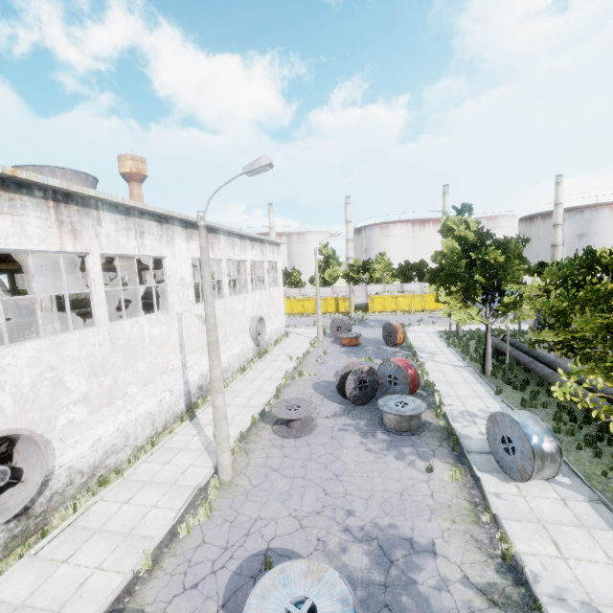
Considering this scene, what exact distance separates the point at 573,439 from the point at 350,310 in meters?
34.7

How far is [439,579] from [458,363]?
16195 millimetres

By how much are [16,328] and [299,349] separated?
22784 mm

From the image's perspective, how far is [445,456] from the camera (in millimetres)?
11133

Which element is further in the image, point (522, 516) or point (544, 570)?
point (522, 516)

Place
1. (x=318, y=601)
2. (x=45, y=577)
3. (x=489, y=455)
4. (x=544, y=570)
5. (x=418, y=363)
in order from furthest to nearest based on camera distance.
1. (x=418, y=363)
2. (x=489, y=455)
3. (x=45, y=577)
4. (x=544, y=570)
5. (x=318, y=601)

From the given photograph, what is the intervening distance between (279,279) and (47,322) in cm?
2186

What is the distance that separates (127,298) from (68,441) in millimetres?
29600

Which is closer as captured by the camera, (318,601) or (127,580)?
(318,601)

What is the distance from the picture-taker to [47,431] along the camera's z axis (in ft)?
29.8

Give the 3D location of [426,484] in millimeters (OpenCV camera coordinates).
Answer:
(3839, 5675, 9789)

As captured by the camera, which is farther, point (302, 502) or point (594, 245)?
point (594, 245)

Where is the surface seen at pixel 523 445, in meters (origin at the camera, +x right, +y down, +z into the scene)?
(6.51, 4.18, 9.20)

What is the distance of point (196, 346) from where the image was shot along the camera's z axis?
16859mm

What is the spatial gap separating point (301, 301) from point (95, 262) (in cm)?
3721

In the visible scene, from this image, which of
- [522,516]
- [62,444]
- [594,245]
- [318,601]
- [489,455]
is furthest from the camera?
[594,245]

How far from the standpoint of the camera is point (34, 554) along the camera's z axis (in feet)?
26.3

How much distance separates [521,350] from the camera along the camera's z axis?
19969mm

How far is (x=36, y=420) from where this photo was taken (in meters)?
8.82

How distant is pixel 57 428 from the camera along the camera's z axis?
940 centimetres

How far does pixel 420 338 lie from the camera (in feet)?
94.1

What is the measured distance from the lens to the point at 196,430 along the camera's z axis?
14016 mm

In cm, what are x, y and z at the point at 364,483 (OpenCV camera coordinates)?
(189, 576, 999)
